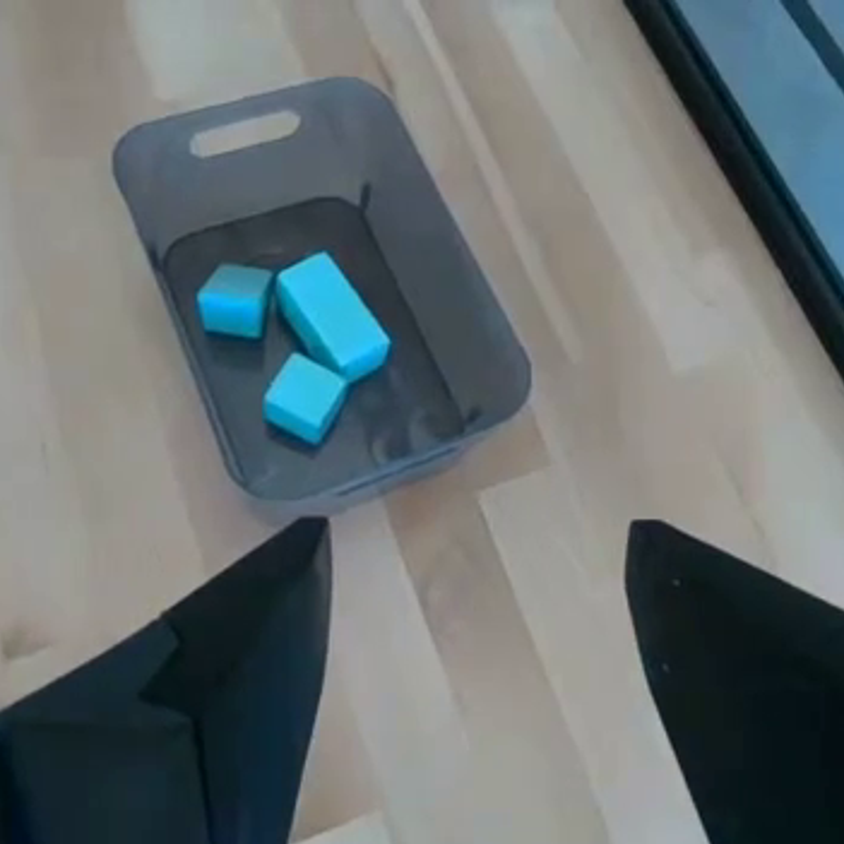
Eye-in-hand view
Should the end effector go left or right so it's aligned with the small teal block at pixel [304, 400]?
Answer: Left
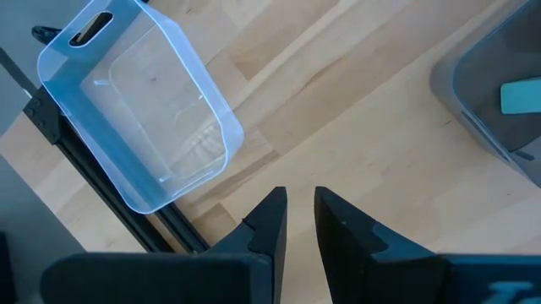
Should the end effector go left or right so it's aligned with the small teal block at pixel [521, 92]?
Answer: Right
